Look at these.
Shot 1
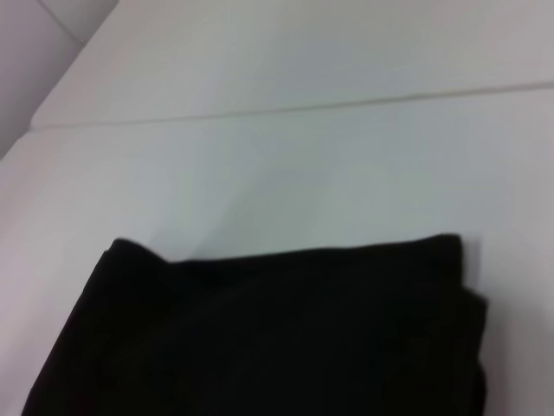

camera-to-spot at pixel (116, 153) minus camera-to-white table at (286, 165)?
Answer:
155 millimeters
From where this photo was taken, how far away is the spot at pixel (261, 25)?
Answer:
553 millimeters
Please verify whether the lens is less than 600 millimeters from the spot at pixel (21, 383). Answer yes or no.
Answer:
yes
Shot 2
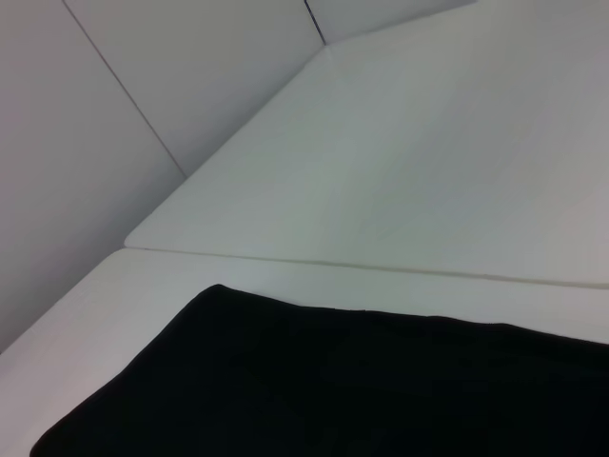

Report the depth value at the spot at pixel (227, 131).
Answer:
1030 millimeters
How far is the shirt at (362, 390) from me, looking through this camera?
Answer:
394 millimeters
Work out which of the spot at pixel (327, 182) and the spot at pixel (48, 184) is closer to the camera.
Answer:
the spot at pixel (327, 182)
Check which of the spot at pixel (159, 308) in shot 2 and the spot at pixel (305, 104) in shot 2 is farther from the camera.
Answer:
the spot at pixel (305, 104) in shot 2
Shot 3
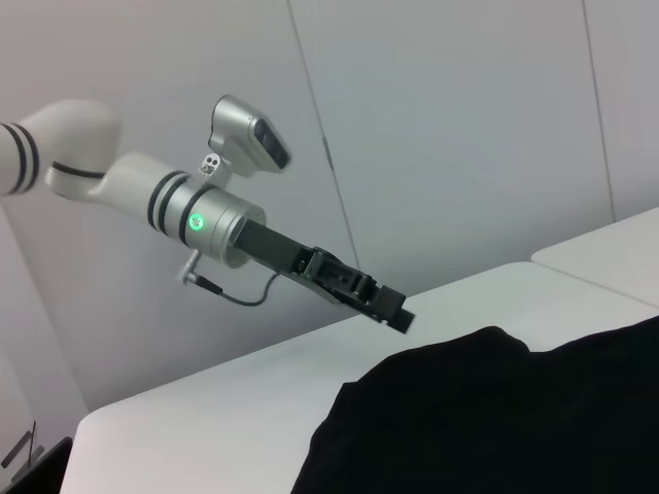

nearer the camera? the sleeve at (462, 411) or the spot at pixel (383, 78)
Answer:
the sleeve at (462, 411)
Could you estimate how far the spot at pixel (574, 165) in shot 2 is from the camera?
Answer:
481 millimeters
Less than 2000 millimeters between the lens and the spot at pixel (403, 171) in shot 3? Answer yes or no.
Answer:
yes
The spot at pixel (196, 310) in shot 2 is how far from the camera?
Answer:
578 millimeters
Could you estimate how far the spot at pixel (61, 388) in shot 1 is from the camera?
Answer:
316 millimeters
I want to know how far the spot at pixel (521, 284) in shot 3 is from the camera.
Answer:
747 millimeters
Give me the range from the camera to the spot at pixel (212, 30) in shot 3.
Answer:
782 millimeters
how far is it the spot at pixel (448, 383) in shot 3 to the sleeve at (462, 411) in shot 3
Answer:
50 millimeters
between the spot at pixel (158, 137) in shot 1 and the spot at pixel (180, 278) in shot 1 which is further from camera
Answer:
the spot at pixel (158, 137) in shot 1
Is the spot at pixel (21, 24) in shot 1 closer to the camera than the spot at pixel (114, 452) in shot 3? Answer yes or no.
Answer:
no
